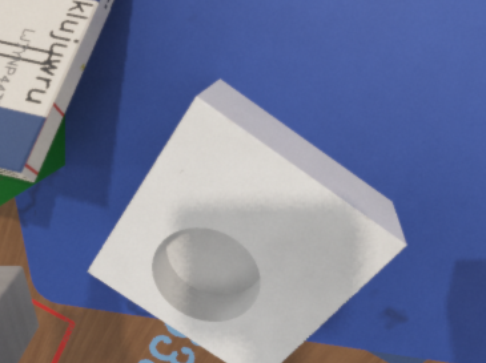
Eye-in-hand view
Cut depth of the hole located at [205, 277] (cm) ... 1.3
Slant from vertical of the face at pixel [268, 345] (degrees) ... 90
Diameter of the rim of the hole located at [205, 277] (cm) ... 3.3
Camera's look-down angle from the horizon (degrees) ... 65
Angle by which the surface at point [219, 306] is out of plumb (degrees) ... 0
